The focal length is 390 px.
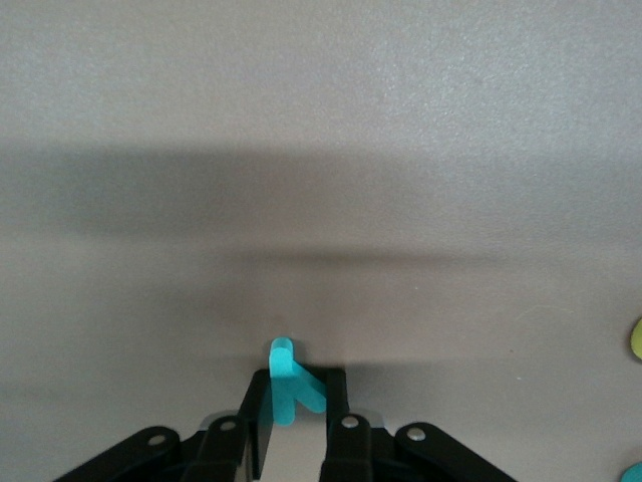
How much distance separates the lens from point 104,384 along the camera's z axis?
0.155 metres

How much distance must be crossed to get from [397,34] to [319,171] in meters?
0.050

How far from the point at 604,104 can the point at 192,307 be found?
161 millimetres

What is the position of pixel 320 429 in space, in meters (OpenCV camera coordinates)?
(-0.002, 0.077, 0.162)

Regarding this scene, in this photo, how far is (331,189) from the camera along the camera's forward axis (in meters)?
0.135

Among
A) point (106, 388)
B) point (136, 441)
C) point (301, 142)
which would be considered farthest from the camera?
point (106, 388)

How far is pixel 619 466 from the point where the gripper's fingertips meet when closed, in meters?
0.143

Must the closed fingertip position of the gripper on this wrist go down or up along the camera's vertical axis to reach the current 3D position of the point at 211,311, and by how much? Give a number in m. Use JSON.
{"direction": "up", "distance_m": 0.037}

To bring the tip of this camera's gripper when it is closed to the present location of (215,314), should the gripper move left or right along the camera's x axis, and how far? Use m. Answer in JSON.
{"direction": "left", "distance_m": 0.031}

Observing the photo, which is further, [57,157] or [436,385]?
[436,385]

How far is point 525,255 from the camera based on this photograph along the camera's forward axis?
0.468 feet

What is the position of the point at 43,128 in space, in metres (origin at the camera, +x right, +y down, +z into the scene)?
(-0.094, -0.039, 0.129)

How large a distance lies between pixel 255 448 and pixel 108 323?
0.074 meters

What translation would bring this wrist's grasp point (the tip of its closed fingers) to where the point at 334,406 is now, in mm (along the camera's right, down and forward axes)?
(14, -8, -33)

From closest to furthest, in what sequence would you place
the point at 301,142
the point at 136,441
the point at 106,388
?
1. the point at 136,441
2. the point at 301,142
3. the point at 106,388

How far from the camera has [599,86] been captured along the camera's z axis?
0.127m

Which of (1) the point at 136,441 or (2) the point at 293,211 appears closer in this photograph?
(1) the point at 136,441

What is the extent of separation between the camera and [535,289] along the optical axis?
14.6cm

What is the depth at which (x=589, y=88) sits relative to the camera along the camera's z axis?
0.127 meters

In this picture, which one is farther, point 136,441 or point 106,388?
point 106,388

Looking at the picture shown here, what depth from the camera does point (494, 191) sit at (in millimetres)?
136

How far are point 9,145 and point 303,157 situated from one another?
0.099m

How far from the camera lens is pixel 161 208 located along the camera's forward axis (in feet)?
0.448

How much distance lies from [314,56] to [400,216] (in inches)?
2.37

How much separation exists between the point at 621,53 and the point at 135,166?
164 mm

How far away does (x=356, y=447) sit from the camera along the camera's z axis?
102mm

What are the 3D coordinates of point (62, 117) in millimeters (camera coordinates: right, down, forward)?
(-87, -42, 128)
